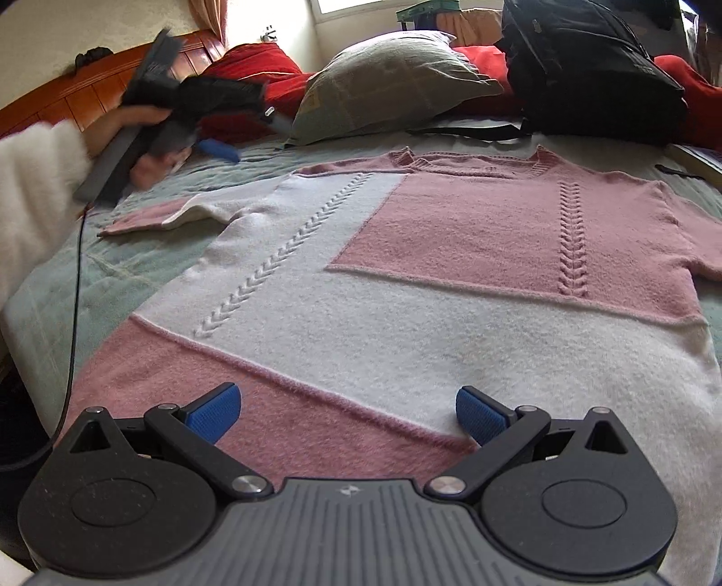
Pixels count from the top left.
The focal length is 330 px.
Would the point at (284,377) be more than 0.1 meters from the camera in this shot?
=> Yes
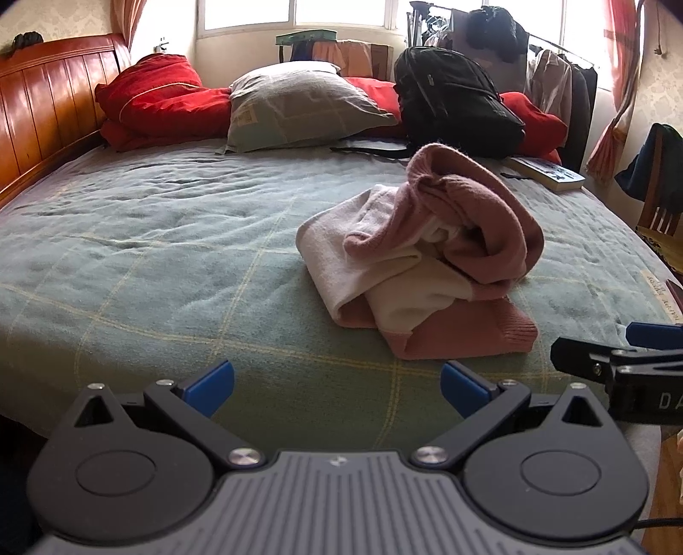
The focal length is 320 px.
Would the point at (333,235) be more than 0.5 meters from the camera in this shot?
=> No
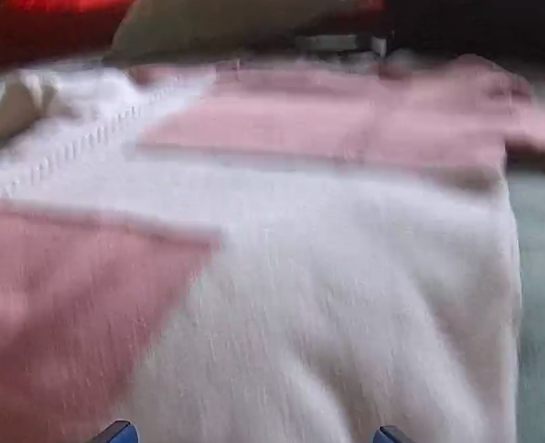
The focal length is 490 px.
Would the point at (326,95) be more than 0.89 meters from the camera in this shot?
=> No
